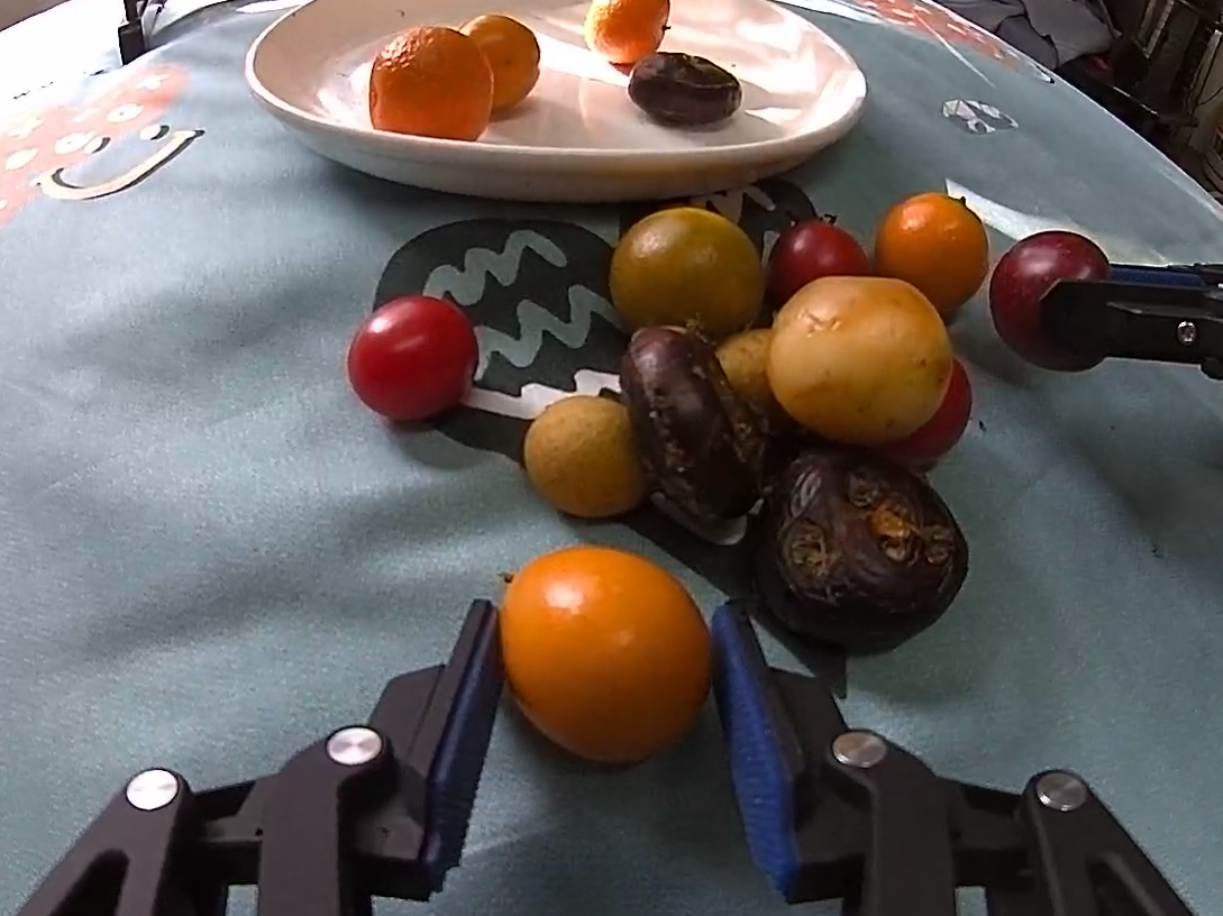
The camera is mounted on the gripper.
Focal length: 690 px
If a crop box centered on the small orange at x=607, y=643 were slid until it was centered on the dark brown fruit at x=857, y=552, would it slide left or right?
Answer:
Right
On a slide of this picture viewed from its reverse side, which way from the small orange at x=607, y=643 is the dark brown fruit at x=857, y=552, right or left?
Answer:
Left
